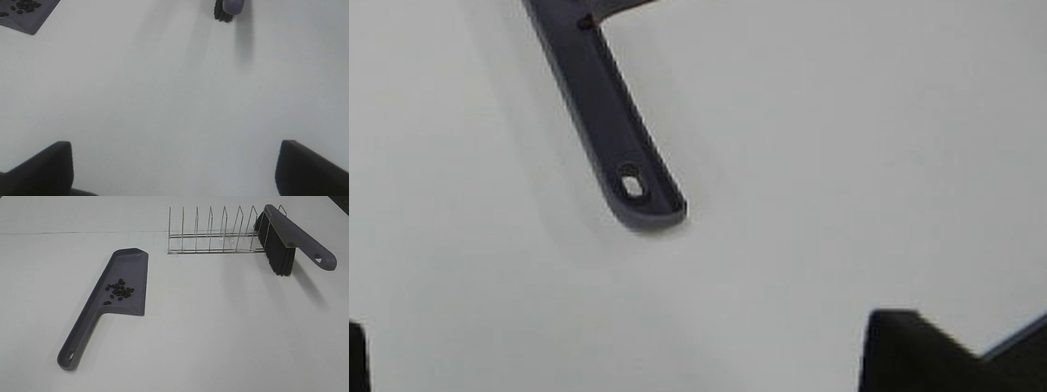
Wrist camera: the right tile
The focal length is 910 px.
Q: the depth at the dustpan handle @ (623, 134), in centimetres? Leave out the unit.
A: 42.5
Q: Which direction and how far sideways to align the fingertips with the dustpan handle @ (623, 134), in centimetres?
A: right: 1.1
